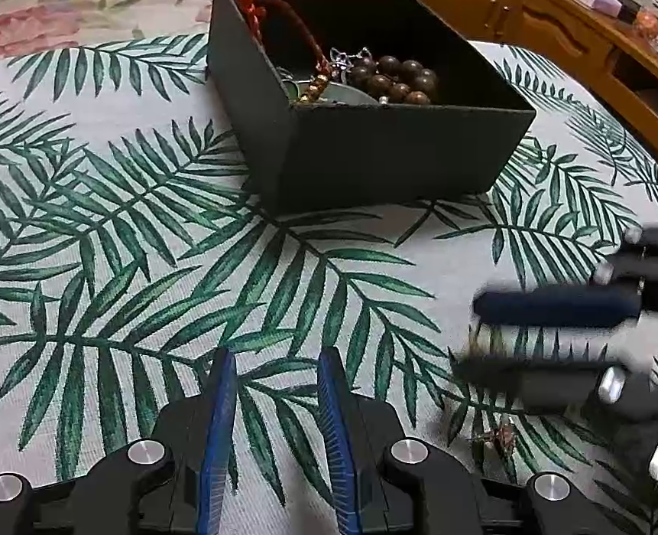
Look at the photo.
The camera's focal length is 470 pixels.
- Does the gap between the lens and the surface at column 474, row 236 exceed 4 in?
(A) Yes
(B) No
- (A) Yes
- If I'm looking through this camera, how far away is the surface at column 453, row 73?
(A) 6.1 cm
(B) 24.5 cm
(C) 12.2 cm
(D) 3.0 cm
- (B) 24.5 cm
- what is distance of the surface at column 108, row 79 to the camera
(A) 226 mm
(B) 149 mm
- (A) 226 mm
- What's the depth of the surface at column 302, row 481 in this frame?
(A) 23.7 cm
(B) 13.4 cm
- (B) 13.4 cm
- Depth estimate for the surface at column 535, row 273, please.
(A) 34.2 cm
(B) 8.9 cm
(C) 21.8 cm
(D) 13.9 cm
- (C) 21.8 cm
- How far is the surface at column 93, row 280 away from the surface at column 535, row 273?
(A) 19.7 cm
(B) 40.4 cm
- (A) 19.7 cm
